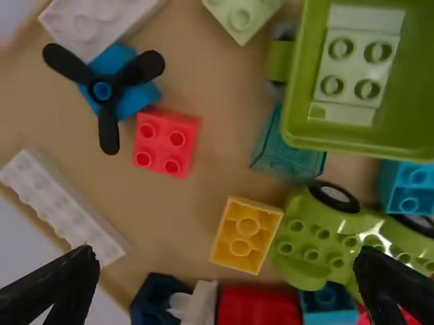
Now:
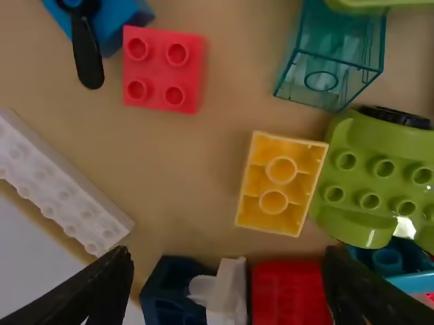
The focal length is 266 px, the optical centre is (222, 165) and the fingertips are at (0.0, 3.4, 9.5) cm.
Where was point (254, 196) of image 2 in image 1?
[226, 241]
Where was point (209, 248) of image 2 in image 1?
[189, 270]
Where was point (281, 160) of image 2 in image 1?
[248, 219]
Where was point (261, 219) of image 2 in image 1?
[230, 258]
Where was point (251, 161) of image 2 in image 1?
[225, 217]
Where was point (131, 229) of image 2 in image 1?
[127, 251]
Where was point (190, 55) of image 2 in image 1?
[186, 140]
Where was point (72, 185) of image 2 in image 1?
[83, 214]
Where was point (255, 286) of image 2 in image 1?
[222, 306]
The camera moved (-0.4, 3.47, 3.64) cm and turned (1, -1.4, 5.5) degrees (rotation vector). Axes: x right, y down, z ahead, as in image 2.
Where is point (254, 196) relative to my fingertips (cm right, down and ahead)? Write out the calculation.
In image 1: (226, 241)
Lens distortion: small
With the camera's turn undone = (226, 241) rotated by (-1, 1.4, -5.5) degrees = (240, 245)
Shift in y = 245 − 196 = 49 px
Pixels from centre = 245 − 165 = 80 px
Depth = (focal length × move down − pixels from centre × move ahead) ÷ shift = (266 × 3.47 − 80 × 3.64) ÷ 49 = (923.02 − 291.2) ÷ 49 = 631.82 ÷ 49 = 12.9 cm
Right of the camera = (x − centre x) × depth ÷ focal length = (254 − 222) × 12.9 ÷ 266 = 1.6 cm
Down from the camera = (y − centre y) × depth ÷ focal length = (196 − 165) × 12.9 ÷ 266 = 1.5 cm
From the fingertips = (right, down, depth) − fingertips = (1.6, 1.5, 12.9) − (0.0, 3.4, 9.5) = (1.6, -1.9, 3.4) cm
If I closed now, would that point be between the fingertips? no
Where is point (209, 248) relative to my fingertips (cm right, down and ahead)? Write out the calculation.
In image 1: (189, 270)
Lens distortion: small
With the camera's turn undone = (189, 270) rotated by (-1, 1.4, -5.5) degrees = (206, 278)
Shift in y = 278 − 248 = 30 px
Pixels from centre = 278 − 165 = 113 px
Depth = (focal length × move down − pixels from centre × move ahead) ÷ shift = (266 × 3.47 − 113 × 3.64) ÷ 30 = (923.02 − 411.32) ÷ 30 = 511.7 ÷ 30 = 17.1 cm
Right of the camera = (x − centre x) × depth ÷ focal length = (209 − 222) × 17.1 ÷ 266 = -0.8 cm
Down from the camera = (y − centre y) × depth ÷ focal length = (248 − 165) × 17.1 ÷ 266 = 5.3 cm
From the fingertips = (right, down, depth) − fingertips = (-0.8, 5.3, 17.1) − (0.0, 3.4, 9.5) = (-0.8, 1.9, 7.6) cm
If I closed now, would that point be between the fingertips? no
